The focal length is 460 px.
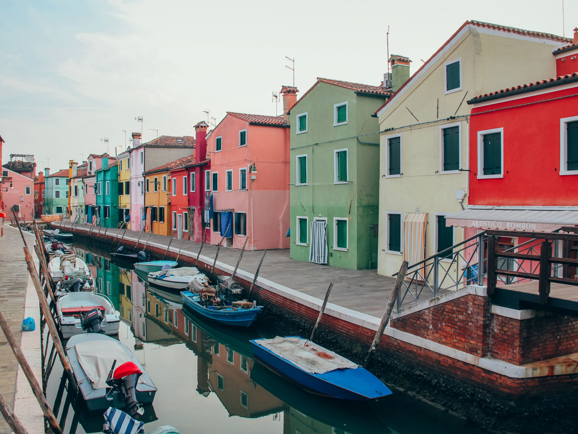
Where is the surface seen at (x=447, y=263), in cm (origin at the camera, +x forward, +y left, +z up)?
(1391, -481, -140)

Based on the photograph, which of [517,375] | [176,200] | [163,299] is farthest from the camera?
[176,200]

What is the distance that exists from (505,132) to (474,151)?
3.51 ft

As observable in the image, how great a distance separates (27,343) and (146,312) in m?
9.41

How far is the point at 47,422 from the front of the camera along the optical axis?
8236 millimetres

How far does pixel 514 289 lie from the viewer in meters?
7.99

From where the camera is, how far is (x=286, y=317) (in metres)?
13.8

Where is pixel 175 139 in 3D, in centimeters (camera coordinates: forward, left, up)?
(4195, 1033, 710)

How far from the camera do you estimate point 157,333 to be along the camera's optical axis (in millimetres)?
16087

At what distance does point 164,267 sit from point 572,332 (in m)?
19.8

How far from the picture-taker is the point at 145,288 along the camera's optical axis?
77.4ft

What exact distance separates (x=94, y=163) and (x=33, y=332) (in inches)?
1884

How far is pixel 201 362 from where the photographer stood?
43.2 feet

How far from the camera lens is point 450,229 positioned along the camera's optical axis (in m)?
13.9

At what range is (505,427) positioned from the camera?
7.73 m

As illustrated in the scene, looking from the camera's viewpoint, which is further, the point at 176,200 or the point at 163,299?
the point at 176,200

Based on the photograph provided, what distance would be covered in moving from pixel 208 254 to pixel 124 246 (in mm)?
11910

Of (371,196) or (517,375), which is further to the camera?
(371,196)

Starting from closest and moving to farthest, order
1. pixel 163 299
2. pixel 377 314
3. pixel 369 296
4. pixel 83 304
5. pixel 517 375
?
pixel 517 375, pixel 377 314, pixel 369 296, pixel 83 304, pixel 163 299

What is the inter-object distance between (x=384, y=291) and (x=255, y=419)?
5.68 meters

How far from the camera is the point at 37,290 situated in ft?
32.6

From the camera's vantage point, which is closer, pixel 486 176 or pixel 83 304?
pixel 486 176

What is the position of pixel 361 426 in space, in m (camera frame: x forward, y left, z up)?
(8.90, -1.39, -4.05)
